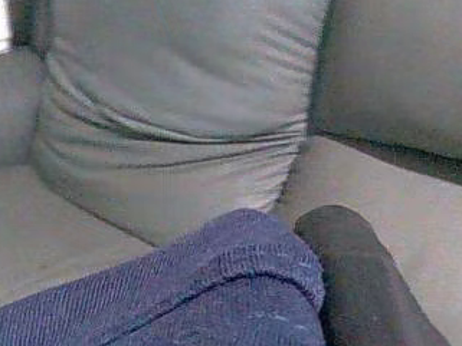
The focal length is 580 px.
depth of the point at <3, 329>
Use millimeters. 88 millimeters
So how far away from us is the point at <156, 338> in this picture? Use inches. 2.7 inches
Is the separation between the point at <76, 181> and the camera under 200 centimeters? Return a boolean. true
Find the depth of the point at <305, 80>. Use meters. 0.747 meters
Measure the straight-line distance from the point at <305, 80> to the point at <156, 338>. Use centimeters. 70.0 centimeters
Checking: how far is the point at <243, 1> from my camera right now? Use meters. 0.722 meters
